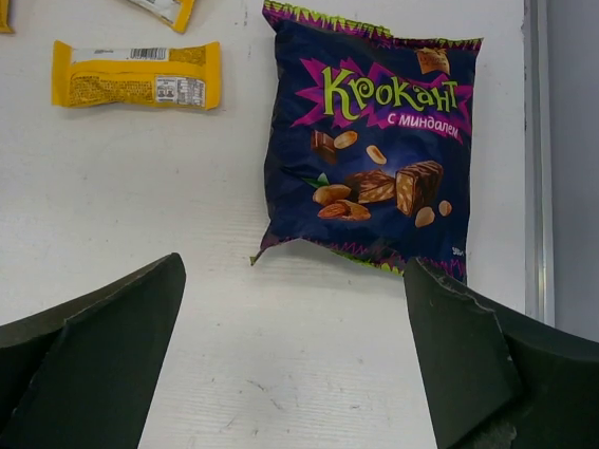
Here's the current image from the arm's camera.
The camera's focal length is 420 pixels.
How far does point (411, 395) lie from the point of view of this shot? Roughly is fine. 35cm
Work out how far point (367, 38) is from the camera's viewpoint. Roughly is fine. 34cm
What's the as-the-crow-flies distance from point (561, 267) to point (430, 52)? Roughly is fine. 24cm
